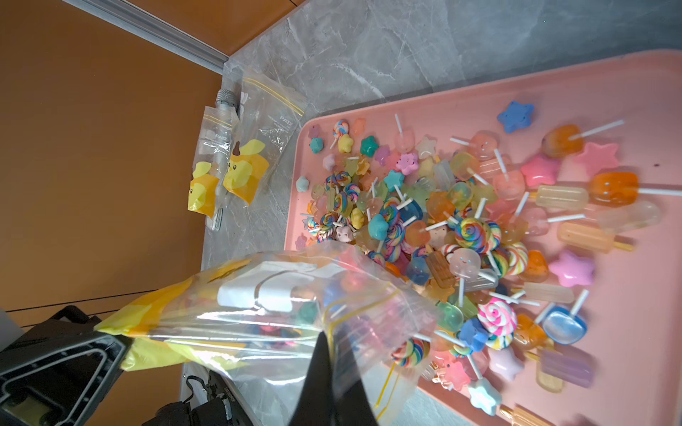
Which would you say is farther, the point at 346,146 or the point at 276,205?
the point at 276,205

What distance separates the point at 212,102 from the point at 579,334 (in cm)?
82.7

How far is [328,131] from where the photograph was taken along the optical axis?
0.355m

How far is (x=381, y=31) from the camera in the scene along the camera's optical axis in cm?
30.7

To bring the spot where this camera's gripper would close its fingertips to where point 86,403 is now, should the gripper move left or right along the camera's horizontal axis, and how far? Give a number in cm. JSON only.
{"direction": "left", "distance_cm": 15.8}

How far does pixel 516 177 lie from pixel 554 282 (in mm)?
77

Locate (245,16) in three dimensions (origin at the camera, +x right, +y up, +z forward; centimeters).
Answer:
(-19.5, 39.8, 53.2)

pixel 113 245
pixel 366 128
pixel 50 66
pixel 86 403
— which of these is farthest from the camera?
pixel 113 245

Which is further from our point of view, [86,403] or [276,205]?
[276,205]

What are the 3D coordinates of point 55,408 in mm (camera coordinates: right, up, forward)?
(-178, -120, 153)

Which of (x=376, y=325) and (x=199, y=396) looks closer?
(x=376, y=325)

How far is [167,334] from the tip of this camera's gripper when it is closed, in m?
0.113

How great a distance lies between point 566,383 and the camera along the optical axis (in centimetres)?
16.8

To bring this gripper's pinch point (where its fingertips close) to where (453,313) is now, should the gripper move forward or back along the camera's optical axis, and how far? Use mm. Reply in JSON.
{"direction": "forward", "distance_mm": 106}

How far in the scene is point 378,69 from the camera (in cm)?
30.6

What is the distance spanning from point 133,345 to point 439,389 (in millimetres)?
249

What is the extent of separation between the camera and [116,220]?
1.858 ft

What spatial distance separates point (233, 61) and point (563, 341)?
29.80 inches

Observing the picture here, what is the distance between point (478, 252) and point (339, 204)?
15.4 centimetres

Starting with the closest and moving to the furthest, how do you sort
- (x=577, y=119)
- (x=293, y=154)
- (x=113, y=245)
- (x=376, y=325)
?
1. (x=376, y=325)
2. (x=577, y=119)
3. (x=293, y=154)
4. (x=113, y=245)

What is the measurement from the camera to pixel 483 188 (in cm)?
20.7

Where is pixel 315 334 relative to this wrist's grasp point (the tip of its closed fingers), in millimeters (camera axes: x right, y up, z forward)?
(-9, -1, 10)

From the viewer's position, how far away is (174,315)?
149 millimetres

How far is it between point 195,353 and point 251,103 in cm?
38.7

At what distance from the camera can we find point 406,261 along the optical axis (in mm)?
232

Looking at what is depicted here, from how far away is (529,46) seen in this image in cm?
20.2

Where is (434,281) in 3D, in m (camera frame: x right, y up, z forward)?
(0.087, -0.059, 0.205)
